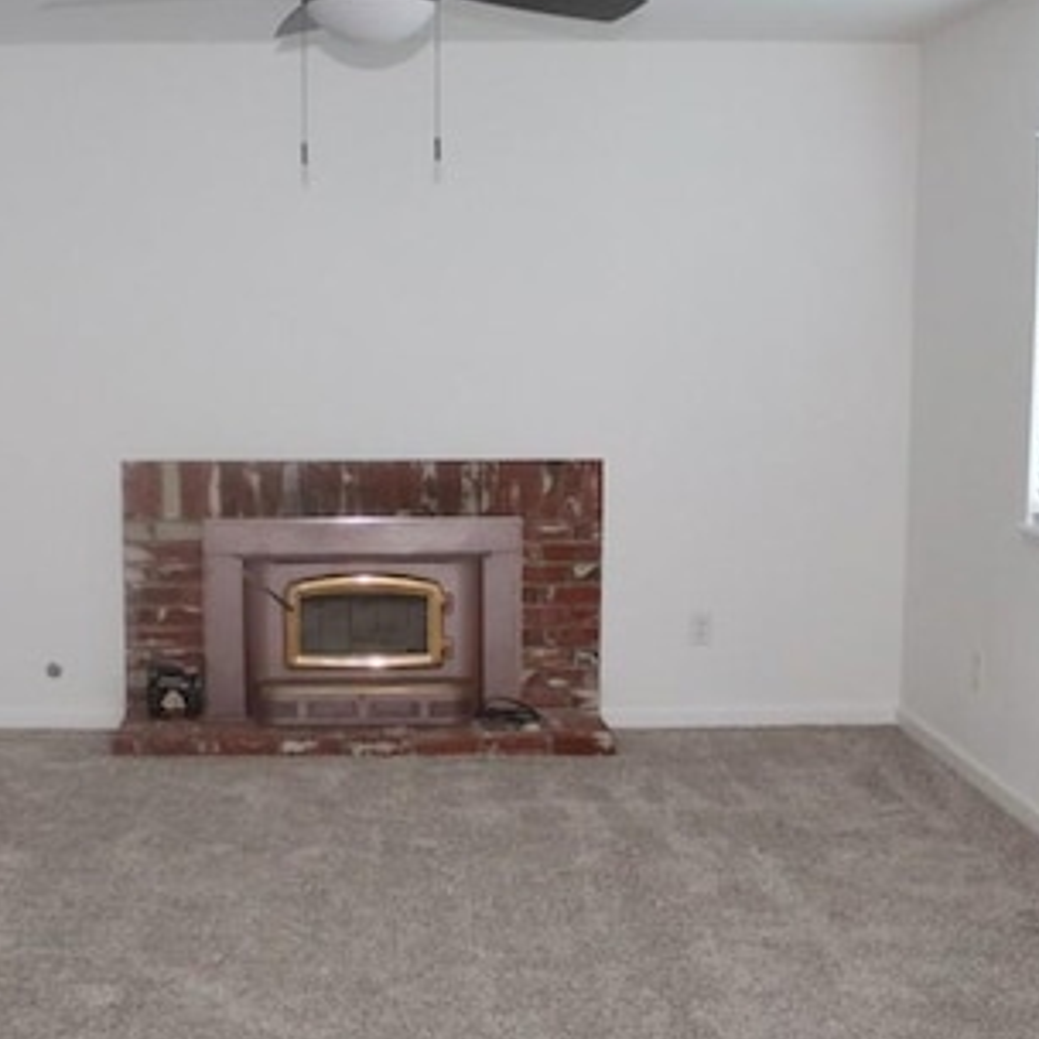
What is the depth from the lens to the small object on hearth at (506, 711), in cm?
562.1
